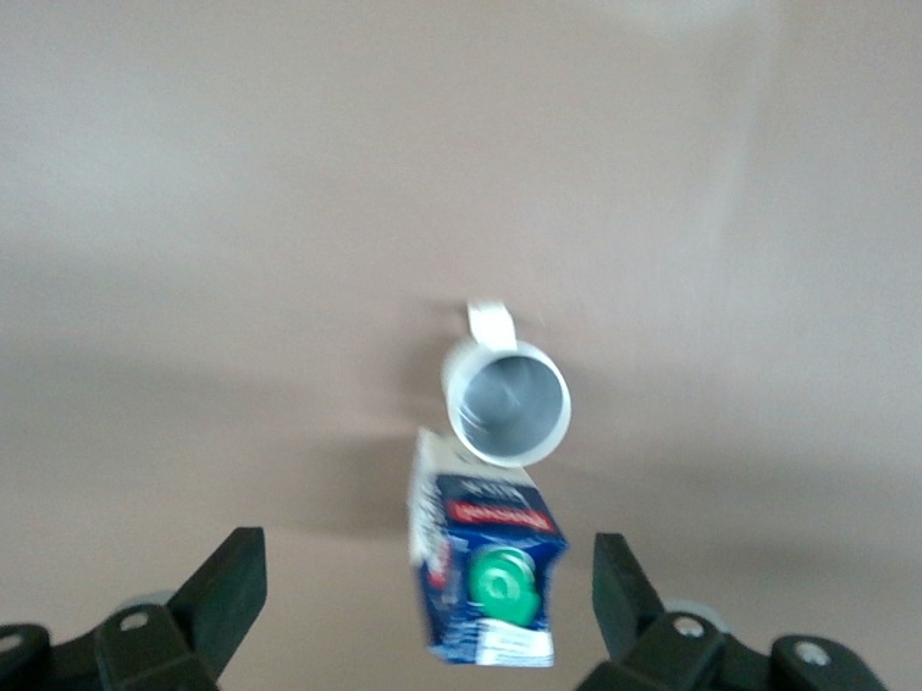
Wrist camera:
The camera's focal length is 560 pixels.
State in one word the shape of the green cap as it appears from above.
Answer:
Round
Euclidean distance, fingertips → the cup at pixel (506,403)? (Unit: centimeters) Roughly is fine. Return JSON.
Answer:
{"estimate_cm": 32}
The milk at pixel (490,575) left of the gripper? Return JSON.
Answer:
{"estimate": false}
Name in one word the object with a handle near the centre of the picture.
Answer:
Mug
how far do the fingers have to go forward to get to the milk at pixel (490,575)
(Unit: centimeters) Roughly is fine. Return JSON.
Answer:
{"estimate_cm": 12}
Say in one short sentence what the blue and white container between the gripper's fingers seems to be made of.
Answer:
It seems to be made of coated cardboard.
